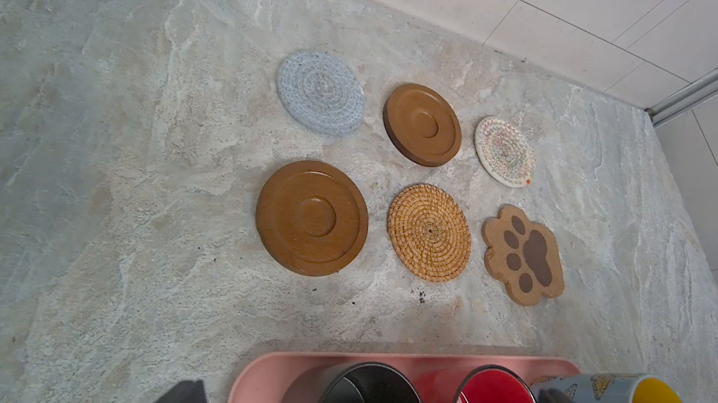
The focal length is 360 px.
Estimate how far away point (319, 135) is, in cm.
39.9
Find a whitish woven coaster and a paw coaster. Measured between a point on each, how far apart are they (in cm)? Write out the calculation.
Whitish woven coaster: pixel (319, 87), depth ≈ 41.6 cm
Paw coaster: pixel (522, 256), depth ≈ 44.8 cm
Gap in the image plane ≈ 31.2 cm
Depth gap = 44.8 - 41.6 = 3.2 cm
Straight-line distance = sqrt(gap in the image plane^2 + depth gap^2) = sqrt(31.2^2 + 3.2^2) = 31.4 cm
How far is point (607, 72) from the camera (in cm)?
69.7
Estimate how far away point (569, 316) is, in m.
0.450
